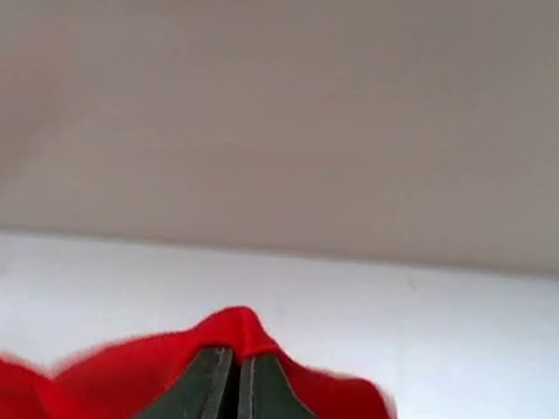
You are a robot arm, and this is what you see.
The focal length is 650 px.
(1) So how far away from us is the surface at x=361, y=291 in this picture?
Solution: ~64.3 centimeters
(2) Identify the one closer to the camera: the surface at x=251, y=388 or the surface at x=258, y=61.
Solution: the surface at x=251, y=388
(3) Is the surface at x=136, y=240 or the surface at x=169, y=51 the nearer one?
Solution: the surface at x=169, y=51
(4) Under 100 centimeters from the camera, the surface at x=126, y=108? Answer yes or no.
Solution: yes
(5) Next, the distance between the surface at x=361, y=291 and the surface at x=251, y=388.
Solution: ~54.3 centimeters
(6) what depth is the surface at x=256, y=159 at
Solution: ~53.9 centimeters
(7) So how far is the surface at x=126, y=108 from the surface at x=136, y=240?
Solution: ~24.0 centimeters
